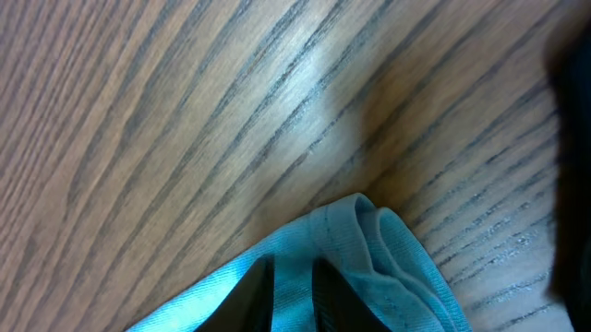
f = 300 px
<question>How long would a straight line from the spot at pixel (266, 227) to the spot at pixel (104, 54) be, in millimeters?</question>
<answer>approximately 79 mm</answer>
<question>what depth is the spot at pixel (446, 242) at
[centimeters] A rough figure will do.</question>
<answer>approximately 9 cm</answer>
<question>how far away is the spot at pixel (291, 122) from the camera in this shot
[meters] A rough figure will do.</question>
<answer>approximately 0.09 m</answer>
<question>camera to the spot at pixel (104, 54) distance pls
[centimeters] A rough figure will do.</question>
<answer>approximately 10 cm</answer>
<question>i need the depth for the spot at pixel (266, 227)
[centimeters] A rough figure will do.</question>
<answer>approximately 10 cm</answer>
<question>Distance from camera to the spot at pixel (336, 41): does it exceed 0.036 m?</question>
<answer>yes</answer>
